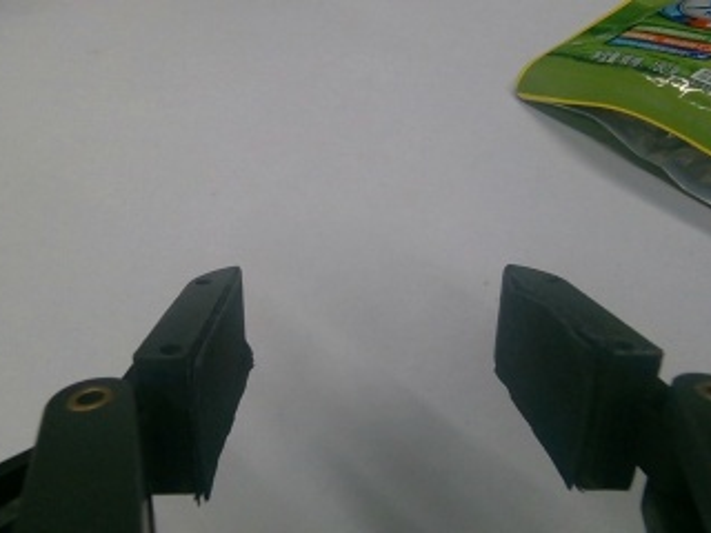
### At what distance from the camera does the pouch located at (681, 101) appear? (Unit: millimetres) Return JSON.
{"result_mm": 164}

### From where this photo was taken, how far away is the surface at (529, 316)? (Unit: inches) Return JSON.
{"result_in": 3.5}

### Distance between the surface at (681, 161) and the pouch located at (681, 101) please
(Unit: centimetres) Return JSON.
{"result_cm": 1.9}

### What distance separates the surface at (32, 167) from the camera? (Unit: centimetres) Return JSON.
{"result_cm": 19.1}

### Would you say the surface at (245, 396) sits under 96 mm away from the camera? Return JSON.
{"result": false}

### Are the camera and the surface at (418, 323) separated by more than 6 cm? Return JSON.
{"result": true}

